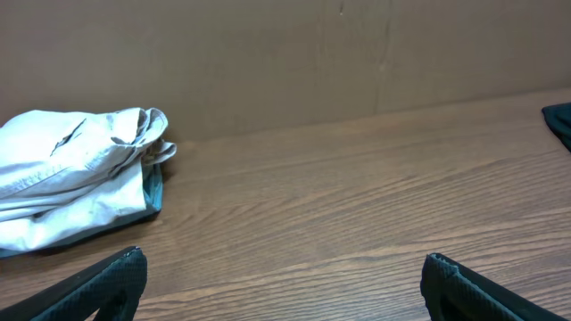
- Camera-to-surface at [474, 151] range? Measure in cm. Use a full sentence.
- The photo places the surface at [474, 151] at a depth of 49.2 cm.
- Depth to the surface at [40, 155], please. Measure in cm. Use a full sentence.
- The surface at [40, 155] appears at a camera distance of 35.9 cm.
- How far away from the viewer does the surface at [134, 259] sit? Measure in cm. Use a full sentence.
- Seen from the camera, the surface at [134, 259] lies at a depth of 8.9 cm.
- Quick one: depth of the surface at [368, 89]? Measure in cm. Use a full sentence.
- From where the picture was taken, the surface at [368, 89] is about 63.0 cm away.
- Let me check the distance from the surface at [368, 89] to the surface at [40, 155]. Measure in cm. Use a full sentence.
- Going straight from the surface at [368, 89] to the surface at [40, 155] covers 57.7 cm.
